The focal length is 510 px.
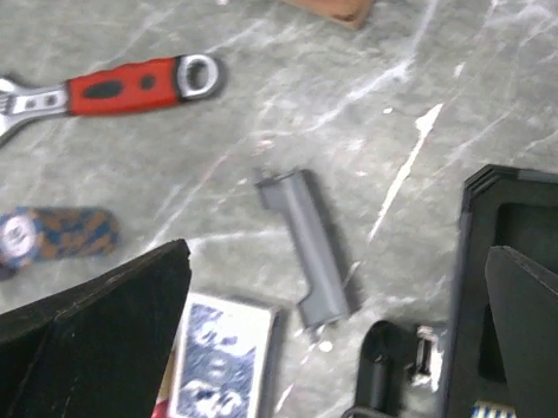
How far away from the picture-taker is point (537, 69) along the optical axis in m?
0.286

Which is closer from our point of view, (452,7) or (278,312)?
(452,7)

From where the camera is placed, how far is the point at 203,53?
0.385 metres

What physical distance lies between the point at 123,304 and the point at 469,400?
0.207m

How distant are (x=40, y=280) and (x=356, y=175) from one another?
0.282 metres

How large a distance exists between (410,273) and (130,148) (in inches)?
9.22

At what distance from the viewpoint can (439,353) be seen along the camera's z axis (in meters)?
0.294

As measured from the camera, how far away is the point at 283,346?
36.0 cm

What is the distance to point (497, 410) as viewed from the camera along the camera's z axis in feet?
0.801

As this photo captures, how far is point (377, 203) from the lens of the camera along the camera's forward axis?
1.084ft

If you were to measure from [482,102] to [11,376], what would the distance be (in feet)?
0.945

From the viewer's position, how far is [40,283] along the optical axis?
17.86 inches

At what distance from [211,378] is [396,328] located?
0.136 m

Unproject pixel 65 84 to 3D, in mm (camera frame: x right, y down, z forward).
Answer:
(-163, -97, 422)

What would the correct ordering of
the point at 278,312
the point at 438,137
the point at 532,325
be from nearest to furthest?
the point at 532,325 → the point at 438,137 → the point at 278,312

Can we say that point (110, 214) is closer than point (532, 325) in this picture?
No

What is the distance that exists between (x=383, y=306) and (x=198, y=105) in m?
0.197

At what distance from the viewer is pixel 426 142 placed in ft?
1.036

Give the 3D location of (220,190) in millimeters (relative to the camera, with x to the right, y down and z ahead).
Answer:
(-40, -14, 380)

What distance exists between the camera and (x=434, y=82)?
12.32 inches

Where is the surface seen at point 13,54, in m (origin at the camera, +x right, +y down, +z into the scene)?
(-0.222, -0.131, 0.465)

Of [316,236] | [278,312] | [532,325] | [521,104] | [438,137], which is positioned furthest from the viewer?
[278,312]

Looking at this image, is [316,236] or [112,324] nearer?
[112,324]
